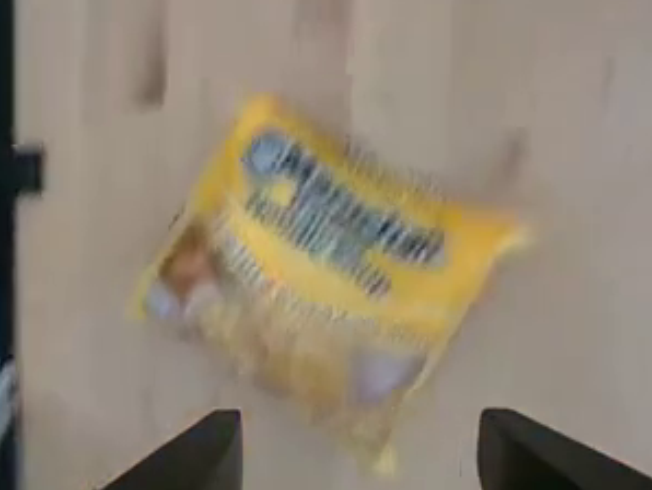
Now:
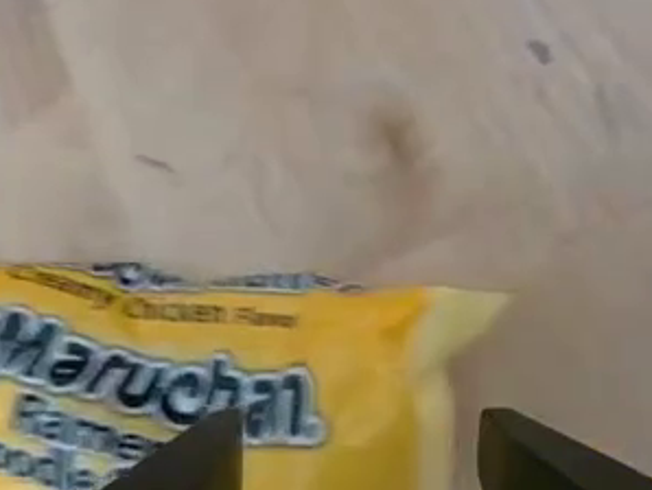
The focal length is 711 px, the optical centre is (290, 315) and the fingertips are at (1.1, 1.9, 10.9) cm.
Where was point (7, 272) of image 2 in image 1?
[297, 122]
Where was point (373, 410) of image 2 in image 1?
[467, 268]
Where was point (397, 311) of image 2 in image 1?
[492, 228]
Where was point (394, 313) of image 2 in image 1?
[491, 228]
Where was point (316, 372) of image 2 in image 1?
[447, 238]
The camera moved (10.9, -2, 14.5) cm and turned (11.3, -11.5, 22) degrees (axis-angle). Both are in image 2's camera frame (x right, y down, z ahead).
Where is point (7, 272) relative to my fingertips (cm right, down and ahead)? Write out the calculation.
Same point in image 1: (297, 122)
Lens distortion: small
Without the rotation = (297, 122) rotated by (-11.3, 11.5, -22) degrees = (390, 246)
Disparity in x = 390 - 7 = 383 px
Pixels from centre = 390 - 290 = 100 px
Depth = (focal length * move right - pixels from centre * move ahead) / disparity = (711 * 10.9 - 100 * 14.5) / 383 = (7749.9 - 1450) / 383 = 6299.9 / 383 = 16.4 cm
Right of the camera = (x - centre x) * depth / focal length = (7 - 290) * 16.4 / 711 = -6.5 cm
Down from the camera = (y - centre y) * depth / focal length = (272 - 315) * 16.4 / 711 = -1.0 cm
From the fingertips = (right, down, depth) - fingertips = (-6.5, -1.0, 16.4) - (1.1, 1.9, 10.9) = (-7.6, -2.9, 5.5) cm
Is that point where the fingertips would close? no
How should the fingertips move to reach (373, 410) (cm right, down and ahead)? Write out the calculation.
Same point in image 1: (467, 268)
Lens distortion: small
Without the rotation = (467, 268) rotated by (-11.3, 11.5, -22) degrees = (619, 311)
Disparity in x = 619 - 373 = 246 px
Pixels from centre = 619 - 290 = 329 px
Depth = (focal length * move right - pixels from centre * move ahead) / disparity = (711 * 10.9 - 329 * 14.5) / 246 = (7749.9 - 4770.5) / 246 = 2979.4 / 246 = 12.1 cm
Right of the camera = (x - centre x) * depth / focal length = (373 - 290) * 12.1 / 711 = 1.4 cm
Down from the camera = (y - centre y) * depth / focal length = (410 - 315) * 12.1 / 711 = 1.6 cm
From the fingertips = (right, down, depth) - fingertips = (1.4, 1.6, 12.1) - (1.1, 1.9, 10.9) = (0.3, -0.3, 1.2) cm
Is that point where the fingertips would close? maybe
